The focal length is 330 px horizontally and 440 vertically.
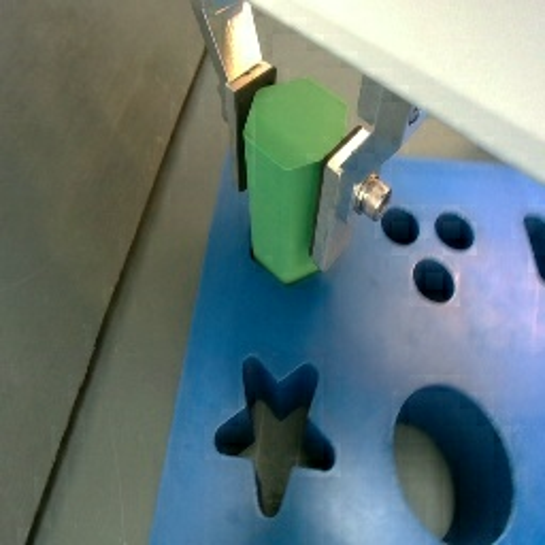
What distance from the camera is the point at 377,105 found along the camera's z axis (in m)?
0.104

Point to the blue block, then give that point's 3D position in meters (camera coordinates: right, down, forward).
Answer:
(405, 343), at (0.062, 0.023, 0.147)

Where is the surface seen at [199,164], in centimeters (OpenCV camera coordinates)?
(-5.2, -6.4, 25.8)

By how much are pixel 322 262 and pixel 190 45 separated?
0.811 ft

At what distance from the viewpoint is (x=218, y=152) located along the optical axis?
263 mm

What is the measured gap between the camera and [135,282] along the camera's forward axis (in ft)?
0.714

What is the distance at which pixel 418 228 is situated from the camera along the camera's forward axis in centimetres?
17.4

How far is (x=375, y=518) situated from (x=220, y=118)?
24.3cm

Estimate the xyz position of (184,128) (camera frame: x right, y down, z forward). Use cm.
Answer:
(-6.8, -9.1, 27.5)

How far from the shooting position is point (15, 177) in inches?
7.00

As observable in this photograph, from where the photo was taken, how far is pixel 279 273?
158 mm

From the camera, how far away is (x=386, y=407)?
136 mm

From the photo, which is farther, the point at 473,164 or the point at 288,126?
the point at 473,164

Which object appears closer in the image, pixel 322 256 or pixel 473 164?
pixel 322 256

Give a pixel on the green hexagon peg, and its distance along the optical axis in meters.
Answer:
(290, 182), 0.121 meters

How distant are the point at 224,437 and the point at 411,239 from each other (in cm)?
12.4

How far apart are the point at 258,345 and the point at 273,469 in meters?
0.046

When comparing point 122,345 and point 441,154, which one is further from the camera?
point 441,154

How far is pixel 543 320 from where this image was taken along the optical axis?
0.487 feet
